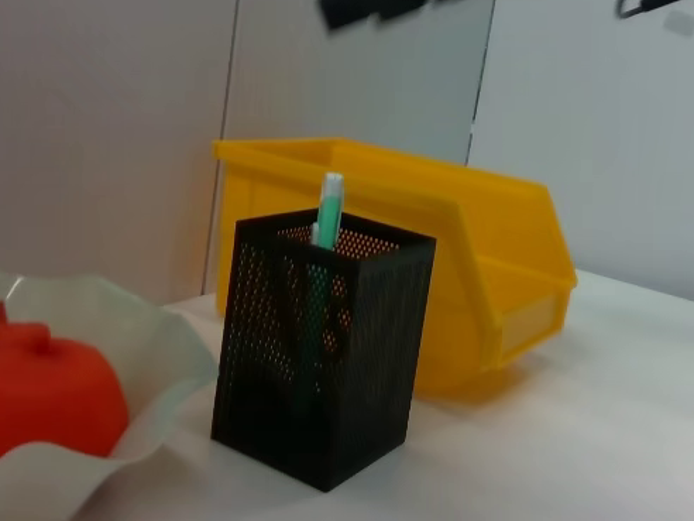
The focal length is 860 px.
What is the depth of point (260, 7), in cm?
61.6
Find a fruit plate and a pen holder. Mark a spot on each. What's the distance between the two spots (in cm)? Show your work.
Fruit plate: pixel (162, 364), depth ≈ 40.3 cm
Pen holder: pixel (322, 324), depth ≈ 38.2 cm
Offset in the image plane ≈ 7.9 cm
Depth offset = 40.3 − 38.2 = 2.1 cm
Distance = √(offset in the image plane² + depth offset²) = √(7.9² + 2.1²) = 8.2 cm
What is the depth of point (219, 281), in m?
0.58
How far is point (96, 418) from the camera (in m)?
0.35
